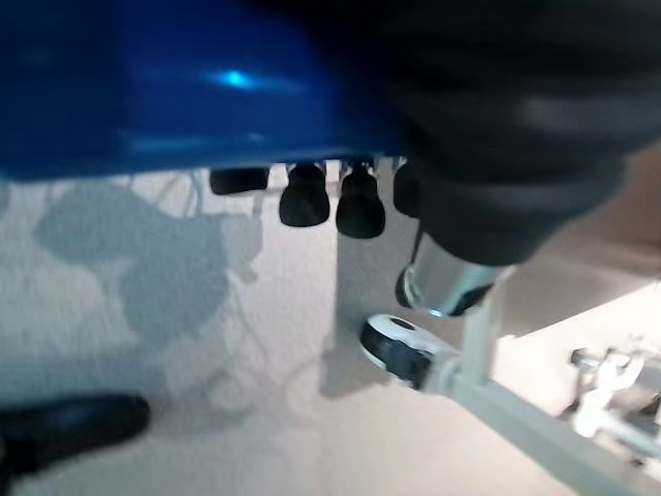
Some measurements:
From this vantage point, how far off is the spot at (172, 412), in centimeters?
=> 40.8 cm
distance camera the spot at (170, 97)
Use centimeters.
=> 5.2 cm
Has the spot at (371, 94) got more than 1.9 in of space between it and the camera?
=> yes
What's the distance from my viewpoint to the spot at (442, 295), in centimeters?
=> 7.8 cm
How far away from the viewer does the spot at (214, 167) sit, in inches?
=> 2.5 in
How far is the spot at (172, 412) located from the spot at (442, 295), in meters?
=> 0.442 m
